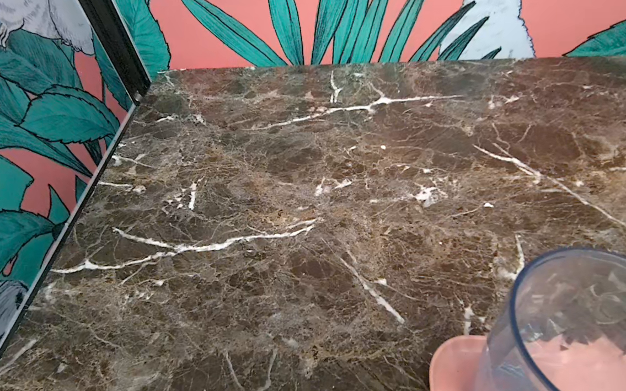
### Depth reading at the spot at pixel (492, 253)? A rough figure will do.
Maybe 353 millimeters.

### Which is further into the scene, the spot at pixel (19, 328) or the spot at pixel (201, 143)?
My answer is the spot at pixel (201, 143).

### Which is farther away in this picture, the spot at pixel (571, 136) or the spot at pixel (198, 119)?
It would be the spot at pixel (198, 119).

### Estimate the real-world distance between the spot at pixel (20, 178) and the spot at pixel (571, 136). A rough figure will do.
Somewhere around 637 millimeters.

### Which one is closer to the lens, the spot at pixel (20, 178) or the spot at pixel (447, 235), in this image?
The spot at pixel (447, 235).

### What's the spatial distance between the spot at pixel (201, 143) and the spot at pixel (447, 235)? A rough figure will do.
I get 324 millimeters.

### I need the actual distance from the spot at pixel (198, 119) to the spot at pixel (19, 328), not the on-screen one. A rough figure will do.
Estimated: 308 millimeters.

